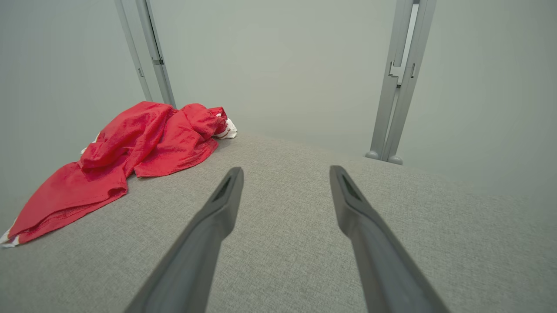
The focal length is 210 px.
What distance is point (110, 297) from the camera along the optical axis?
0.192 m

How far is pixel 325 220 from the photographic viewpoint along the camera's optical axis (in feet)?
0.825

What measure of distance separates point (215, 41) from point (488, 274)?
0.926m

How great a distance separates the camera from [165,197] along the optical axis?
0.303 meters

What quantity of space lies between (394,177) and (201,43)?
85.0 centimetres

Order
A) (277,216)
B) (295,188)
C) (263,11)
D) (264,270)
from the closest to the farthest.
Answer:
(264,270) → (277,216) → (295,188) → (263,11)

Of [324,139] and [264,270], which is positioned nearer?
[264,270]

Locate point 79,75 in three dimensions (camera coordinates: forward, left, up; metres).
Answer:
(0.780, 0.746, 0.298)

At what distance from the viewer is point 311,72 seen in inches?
26.28

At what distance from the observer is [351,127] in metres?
0.678

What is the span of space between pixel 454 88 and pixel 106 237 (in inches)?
28.47

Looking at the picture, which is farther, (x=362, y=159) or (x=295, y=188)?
(x=362, y=159)

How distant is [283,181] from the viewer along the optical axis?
32.0 centimetres

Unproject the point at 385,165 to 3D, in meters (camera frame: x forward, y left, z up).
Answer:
(0.366, -0.183, -0.019)

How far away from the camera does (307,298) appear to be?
0.588 feet

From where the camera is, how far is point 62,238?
0.254m

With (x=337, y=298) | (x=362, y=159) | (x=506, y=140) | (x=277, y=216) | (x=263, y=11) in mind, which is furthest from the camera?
(x=263, y=11)

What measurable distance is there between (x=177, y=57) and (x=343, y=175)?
107.0 centimetres

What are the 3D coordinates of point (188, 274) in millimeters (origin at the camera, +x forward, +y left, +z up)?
(59, 25, -34)

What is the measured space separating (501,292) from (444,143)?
1.599ft

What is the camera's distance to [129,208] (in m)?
0.289

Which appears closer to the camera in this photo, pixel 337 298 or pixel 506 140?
pixel 337 298

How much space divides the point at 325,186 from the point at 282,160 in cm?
10.2
